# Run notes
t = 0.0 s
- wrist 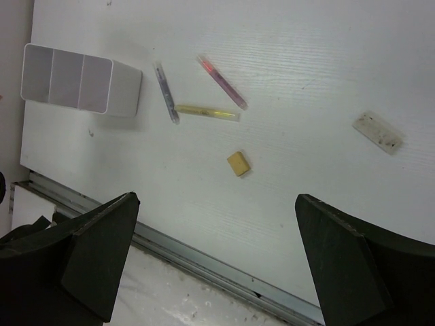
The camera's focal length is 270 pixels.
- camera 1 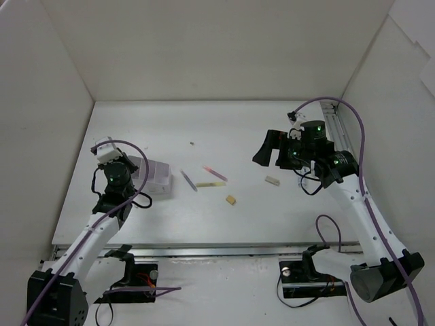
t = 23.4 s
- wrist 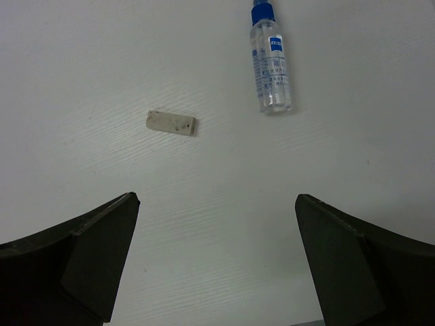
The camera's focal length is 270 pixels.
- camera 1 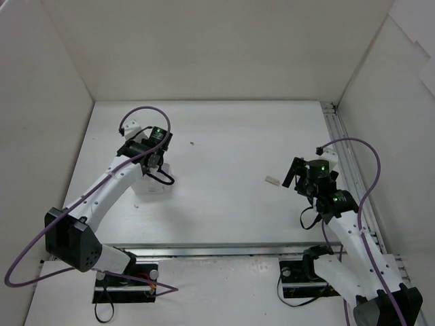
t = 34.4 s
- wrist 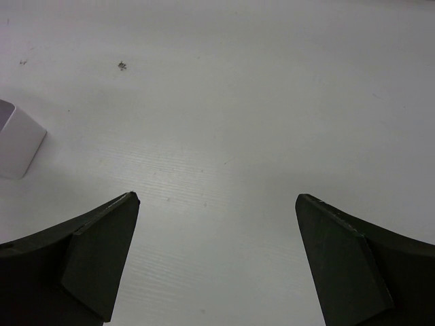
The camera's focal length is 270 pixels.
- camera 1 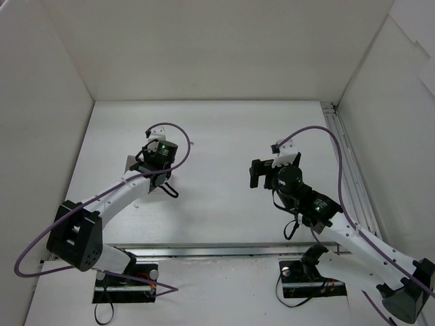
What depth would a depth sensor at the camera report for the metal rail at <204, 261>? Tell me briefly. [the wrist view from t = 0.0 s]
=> Close to 45.7 cm.
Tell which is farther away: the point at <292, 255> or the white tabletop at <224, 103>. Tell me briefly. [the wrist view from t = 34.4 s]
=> Looks like the white tabletop at <224, 103>.
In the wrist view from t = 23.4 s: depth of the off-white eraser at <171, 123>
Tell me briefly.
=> About 29.4 cm.
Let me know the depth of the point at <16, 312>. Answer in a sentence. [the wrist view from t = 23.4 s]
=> I'd estimate 6.4 cm.
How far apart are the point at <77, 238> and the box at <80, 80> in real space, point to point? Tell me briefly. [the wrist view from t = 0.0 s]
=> Straight line: 43.4 cm.
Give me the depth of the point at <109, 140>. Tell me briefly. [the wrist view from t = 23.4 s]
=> Maybe 32.0 cm.
